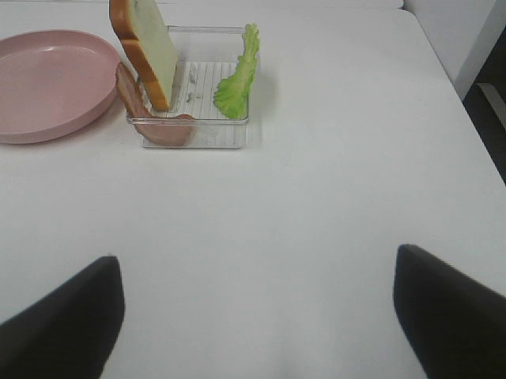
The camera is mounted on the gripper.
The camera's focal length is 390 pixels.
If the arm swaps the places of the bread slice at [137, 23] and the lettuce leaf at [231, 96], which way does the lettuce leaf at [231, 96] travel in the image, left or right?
left
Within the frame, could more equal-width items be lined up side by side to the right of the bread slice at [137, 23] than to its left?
yes
